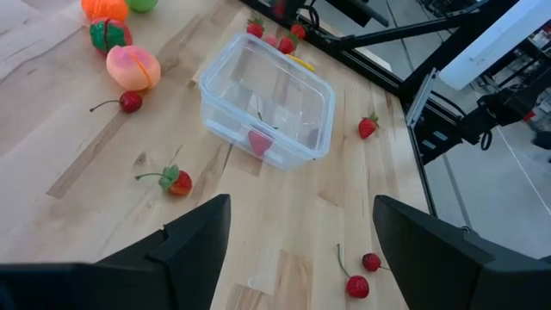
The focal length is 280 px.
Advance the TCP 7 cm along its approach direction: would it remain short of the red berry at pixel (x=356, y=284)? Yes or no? yes
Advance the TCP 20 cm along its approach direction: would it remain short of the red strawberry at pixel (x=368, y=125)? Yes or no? yes
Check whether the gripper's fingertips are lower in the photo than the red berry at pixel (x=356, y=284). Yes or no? no
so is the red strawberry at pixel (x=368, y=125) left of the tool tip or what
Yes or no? no
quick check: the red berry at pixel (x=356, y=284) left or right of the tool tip right
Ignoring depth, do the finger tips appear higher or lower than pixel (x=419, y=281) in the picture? higher
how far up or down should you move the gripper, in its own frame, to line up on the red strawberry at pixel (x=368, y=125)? down by 6.3 cm
